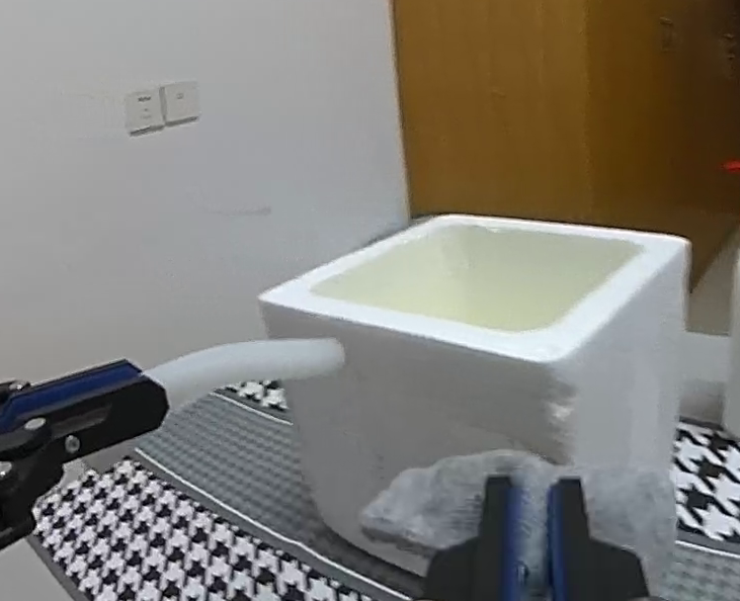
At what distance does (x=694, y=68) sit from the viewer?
2.066 m

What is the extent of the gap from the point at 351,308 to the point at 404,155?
1.561m

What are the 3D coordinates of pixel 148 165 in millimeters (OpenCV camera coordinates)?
(-467, -274, 1205)

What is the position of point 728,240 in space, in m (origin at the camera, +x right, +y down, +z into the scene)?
(1.881, -0.347, 2.896)

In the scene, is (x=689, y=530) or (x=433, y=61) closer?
(x=689, y=530)

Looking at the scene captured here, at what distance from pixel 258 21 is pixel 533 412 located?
1347 mm

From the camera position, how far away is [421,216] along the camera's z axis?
5.993 feet

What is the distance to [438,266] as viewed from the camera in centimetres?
40.8

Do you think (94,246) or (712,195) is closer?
(94,246)

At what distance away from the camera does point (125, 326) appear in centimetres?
121.6

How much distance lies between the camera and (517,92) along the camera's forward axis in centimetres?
147.4

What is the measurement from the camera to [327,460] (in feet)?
1.110

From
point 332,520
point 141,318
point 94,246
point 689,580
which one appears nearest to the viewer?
point 689,580

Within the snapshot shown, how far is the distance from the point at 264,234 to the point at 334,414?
1.192 meters

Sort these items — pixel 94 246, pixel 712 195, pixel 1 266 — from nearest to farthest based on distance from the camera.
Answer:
pixel 1 266
pixel 94 246
pixel 712 195

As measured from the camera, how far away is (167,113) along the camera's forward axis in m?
1.216

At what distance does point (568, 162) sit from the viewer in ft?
4.747

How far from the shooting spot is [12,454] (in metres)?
0.153

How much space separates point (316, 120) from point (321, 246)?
320mm

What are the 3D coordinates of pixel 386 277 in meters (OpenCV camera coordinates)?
(0.010, -0.014, 0.377)

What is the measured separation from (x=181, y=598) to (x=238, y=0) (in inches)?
50.19

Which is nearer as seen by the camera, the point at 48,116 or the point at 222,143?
the point at 48,116

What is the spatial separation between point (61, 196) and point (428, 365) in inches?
41.62
